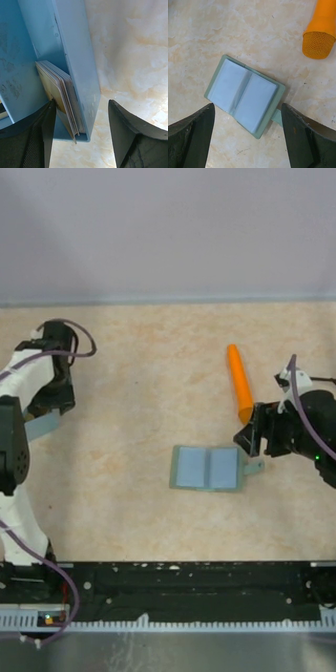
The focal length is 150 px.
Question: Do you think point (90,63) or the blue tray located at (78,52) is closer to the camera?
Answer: the blue tray located at (78,52)

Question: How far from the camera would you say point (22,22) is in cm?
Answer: 15.5 centimeters

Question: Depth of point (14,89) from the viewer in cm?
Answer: 13.4 centimeters

